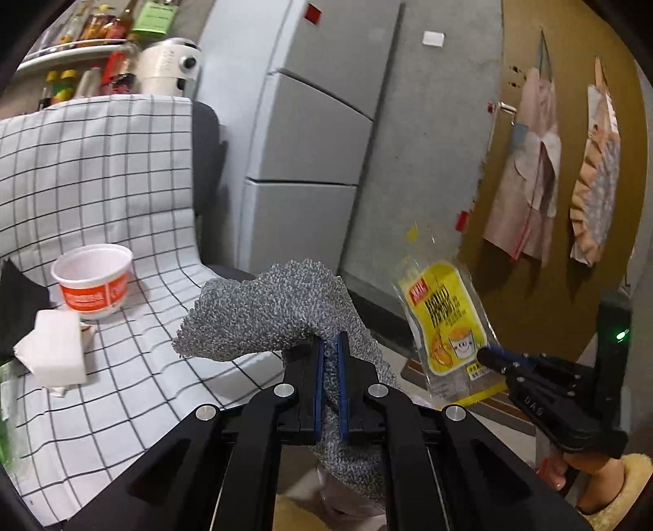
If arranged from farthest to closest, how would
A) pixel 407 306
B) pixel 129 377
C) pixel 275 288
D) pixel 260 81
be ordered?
pixel 260 81, pixel 407 306, pixel 129 377, pixel 275 288

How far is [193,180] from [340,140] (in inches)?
18.18

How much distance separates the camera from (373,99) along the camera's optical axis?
28.12 inches

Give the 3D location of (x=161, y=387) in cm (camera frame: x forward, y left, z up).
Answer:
(19.5, 16.9, -11.0)

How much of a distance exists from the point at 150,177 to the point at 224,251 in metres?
0.33

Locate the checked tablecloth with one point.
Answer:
[102, 172]

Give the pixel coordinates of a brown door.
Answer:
[571, 163]

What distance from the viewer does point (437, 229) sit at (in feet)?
2.87

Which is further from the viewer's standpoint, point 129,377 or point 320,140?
point 320,140

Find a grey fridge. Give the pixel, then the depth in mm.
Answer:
(310, 135), 573 mm

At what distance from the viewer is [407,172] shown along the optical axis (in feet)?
2.85

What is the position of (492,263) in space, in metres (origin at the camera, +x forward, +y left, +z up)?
(0.754, -0.579, 0.054)

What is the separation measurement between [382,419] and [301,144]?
62.7 cm

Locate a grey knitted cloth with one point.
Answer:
[282,306]

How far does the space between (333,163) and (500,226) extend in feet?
1.79

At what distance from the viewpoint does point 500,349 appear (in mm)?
187

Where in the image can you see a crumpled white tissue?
[55,351]

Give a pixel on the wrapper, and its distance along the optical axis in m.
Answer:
[447,327], 0.247 m

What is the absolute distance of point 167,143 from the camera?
345mm

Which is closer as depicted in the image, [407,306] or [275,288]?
[275,288]

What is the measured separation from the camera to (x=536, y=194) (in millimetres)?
547

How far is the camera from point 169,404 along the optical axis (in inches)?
7.15

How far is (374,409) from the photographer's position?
0.235ft
